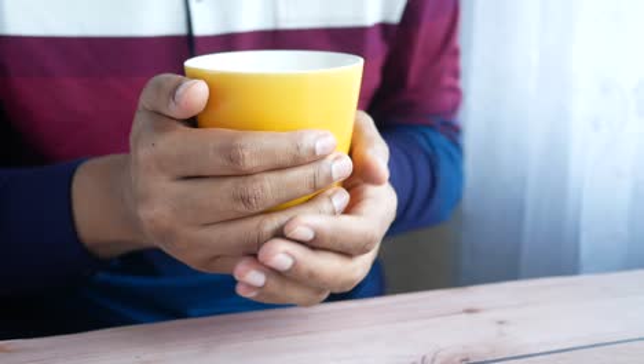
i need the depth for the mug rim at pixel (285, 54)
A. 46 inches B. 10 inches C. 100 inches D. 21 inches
D

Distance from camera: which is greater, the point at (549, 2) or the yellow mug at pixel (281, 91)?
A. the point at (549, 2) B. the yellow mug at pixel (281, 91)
A

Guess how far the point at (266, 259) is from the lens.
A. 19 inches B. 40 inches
A

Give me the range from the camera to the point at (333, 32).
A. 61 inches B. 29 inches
B

